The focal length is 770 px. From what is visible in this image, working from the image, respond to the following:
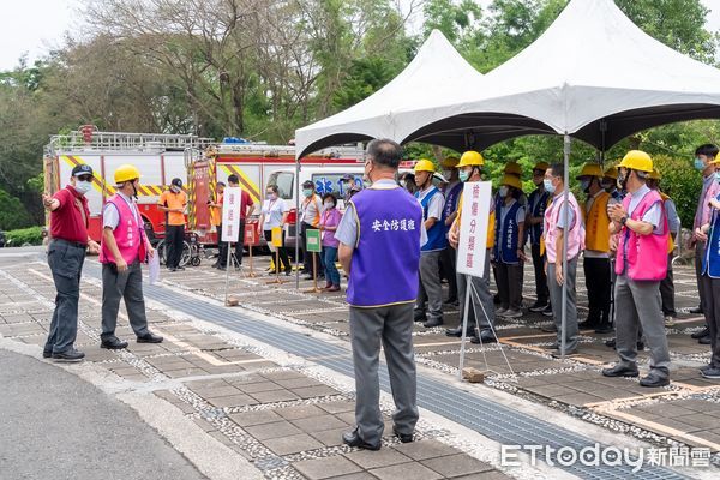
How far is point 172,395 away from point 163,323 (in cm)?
370

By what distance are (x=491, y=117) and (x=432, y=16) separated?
28.7 meters

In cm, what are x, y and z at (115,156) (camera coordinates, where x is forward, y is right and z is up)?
(2050, -651, 222)

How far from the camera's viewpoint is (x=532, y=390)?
6.23 metres

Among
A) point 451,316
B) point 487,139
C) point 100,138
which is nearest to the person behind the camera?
point 451,316

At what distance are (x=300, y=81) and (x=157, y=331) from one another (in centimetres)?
2041

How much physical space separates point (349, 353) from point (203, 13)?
68.2ft

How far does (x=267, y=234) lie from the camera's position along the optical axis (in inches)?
599

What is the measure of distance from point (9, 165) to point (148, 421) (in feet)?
136

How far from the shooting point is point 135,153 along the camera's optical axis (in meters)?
21.0

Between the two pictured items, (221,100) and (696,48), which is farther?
(221,100)

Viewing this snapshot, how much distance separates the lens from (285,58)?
27.3 metres

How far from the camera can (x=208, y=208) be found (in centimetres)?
1816

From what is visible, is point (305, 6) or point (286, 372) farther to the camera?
point (305, 6)

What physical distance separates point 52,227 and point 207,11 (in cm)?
2004

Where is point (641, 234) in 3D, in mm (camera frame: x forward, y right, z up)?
(6230, 2281, 44)

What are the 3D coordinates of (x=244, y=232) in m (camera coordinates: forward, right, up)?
(15.81, -2.38, 0.16)

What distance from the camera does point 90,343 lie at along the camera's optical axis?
27.7 feet

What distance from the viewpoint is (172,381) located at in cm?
670

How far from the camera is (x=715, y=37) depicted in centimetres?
1812

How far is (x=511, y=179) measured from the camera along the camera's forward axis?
9.96 meters

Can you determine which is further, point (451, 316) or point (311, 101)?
point (311, 101)

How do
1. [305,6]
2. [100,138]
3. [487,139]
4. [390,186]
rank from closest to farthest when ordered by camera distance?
[390,186], [487,139], [100,138], [305,6]
